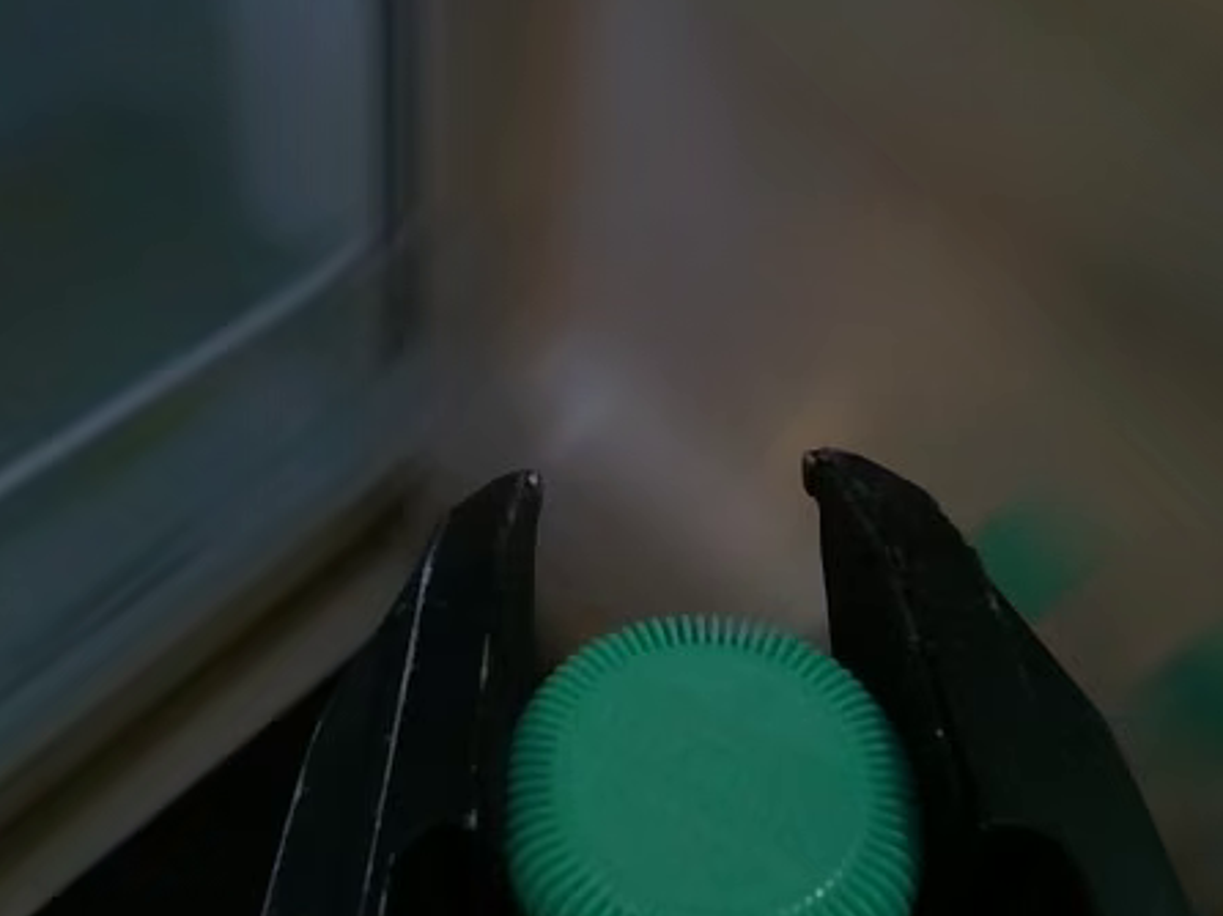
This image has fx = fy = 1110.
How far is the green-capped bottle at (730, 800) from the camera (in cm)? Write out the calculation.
Real span ≈ 2.7 cm
Edges: (511, 800), (911, 800)
Span in the image = 911 - 511 = 400 px
Depth = focal length · real span / span in the image = 1110 · 2.7 / 400 = 7.5 cm
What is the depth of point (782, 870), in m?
0.069
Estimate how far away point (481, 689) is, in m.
0.078
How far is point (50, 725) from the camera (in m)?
0.538
